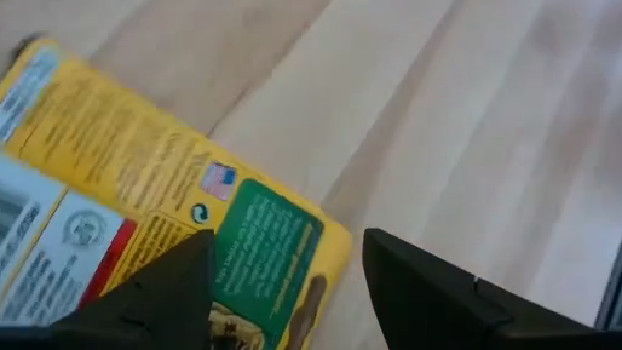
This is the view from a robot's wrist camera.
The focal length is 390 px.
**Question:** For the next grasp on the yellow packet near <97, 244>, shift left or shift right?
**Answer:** Left for the yellow packet near <97, 244>.

